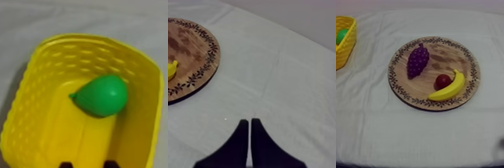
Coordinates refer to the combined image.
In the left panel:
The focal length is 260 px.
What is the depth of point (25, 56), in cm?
49.5
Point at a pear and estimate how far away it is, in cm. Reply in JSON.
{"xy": [101, 96], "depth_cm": 41.1}
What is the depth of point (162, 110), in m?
0.46
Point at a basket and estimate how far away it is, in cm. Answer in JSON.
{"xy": [27, 110], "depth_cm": 37.8}
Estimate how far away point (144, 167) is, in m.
0.31
